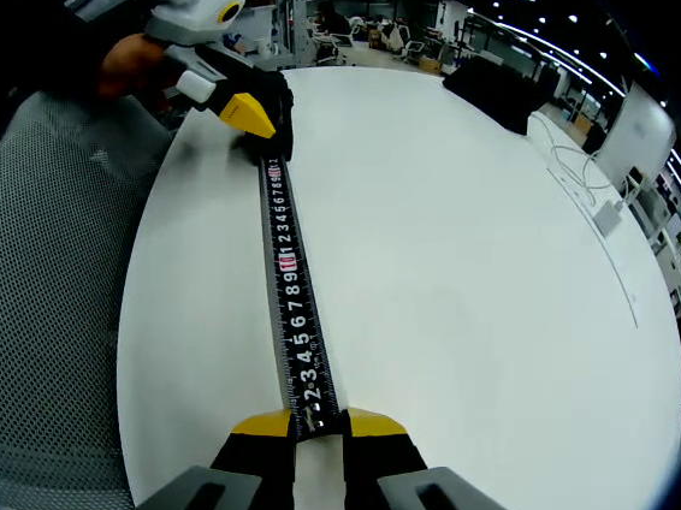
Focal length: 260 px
**Does the tape measure surpass 60 mm in width? Reply YES or NO.**
NO

**Quick one: depth of the tape measure? Give it in mm.**
Approx. 131 mm

